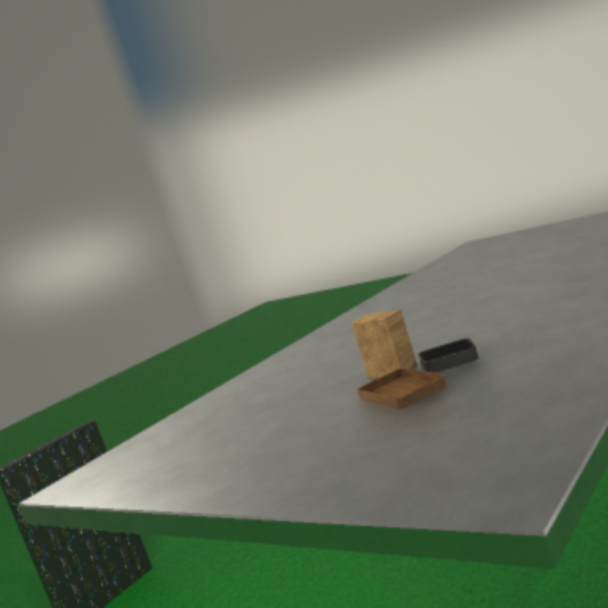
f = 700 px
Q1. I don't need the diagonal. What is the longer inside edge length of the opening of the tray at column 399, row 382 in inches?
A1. 4 inches

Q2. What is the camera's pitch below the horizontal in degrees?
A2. 9 deg

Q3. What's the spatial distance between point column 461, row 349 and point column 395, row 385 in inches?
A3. 5 inches

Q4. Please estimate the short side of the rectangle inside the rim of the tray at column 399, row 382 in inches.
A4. 3 inches

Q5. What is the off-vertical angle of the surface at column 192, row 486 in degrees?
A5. 90 deg

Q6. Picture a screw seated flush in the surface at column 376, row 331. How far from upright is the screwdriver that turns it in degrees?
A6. 90 deg

